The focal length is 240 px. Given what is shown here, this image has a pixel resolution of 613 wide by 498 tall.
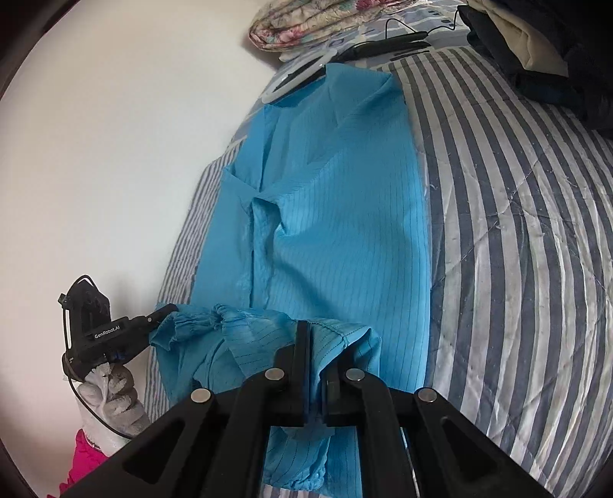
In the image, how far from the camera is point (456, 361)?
0.12 meters

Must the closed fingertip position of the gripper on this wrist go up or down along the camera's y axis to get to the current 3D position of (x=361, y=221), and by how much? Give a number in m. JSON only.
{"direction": "up", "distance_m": 0.072}

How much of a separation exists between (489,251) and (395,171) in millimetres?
107

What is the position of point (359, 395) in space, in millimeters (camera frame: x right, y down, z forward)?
(16, 44, 69)

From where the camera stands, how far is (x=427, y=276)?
0.15m

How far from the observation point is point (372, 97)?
0.22 m

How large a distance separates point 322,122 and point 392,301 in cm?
25.5

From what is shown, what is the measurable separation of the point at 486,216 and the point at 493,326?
76 millimetres

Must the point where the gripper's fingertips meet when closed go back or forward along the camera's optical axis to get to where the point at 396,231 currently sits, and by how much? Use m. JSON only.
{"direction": "forward", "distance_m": 0.040}

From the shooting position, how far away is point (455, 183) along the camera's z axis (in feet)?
0.50

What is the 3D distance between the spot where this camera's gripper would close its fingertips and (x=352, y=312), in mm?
46

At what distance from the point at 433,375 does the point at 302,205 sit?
0.19 metres

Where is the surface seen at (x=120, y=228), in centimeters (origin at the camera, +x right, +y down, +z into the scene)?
(-43.7, -8.0, 40.6)

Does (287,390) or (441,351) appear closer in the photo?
(287,390)

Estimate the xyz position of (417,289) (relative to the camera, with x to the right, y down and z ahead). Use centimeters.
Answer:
(7.2, 1.7, 14.7)

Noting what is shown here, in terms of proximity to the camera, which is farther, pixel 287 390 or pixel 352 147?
pixel 352 147

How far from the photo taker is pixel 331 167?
9.08 inches

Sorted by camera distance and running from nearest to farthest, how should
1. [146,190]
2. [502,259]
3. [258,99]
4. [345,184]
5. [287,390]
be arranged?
[287,390], [502,259], [345,184], [146,190], [258,99]

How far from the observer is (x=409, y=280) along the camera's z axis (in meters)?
0.15

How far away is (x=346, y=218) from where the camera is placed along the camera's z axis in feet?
0.67

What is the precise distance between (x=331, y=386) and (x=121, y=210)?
22.90 inches

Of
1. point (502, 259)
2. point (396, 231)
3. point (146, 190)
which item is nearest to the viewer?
point (502, 259)

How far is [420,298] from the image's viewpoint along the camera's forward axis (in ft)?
0.47

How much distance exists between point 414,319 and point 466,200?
0.10 metres

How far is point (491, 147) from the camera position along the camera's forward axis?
0.437 ft

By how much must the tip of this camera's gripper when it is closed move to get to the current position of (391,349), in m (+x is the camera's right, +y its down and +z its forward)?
(0.051, 0.019, 0.010)

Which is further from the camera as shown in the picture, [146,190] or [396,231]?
[146,190]
